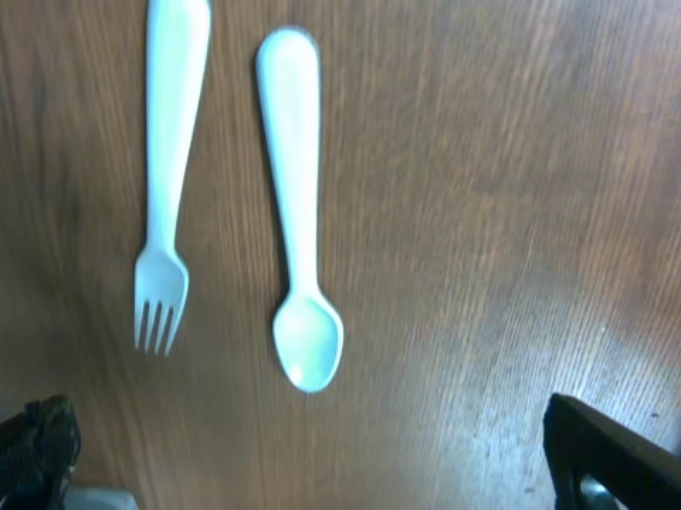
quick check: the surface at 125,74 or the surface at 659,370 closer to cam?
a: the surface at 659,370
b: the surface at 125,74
b: the surface at 125,74
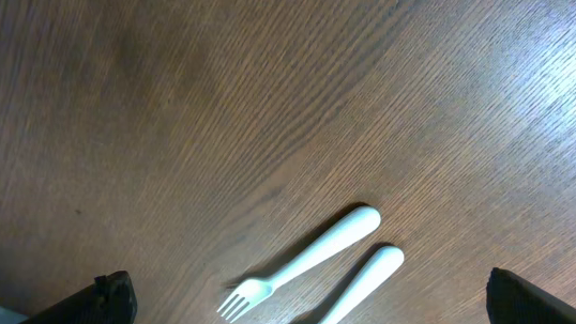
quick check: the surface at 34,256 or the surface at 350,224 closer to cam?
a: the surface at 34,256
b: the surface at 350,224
b: the surface at 350,224
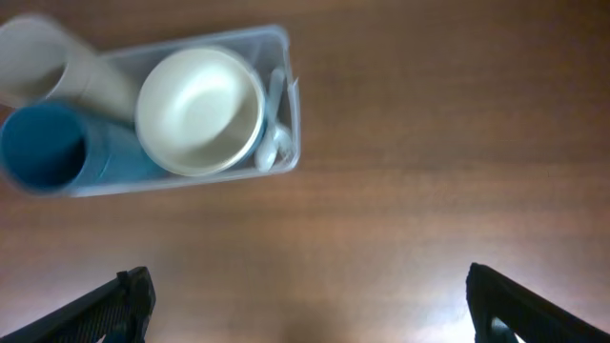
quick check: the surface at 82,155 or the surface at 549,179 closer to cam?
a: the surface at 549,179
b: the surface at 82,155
b: the surface at 82,155
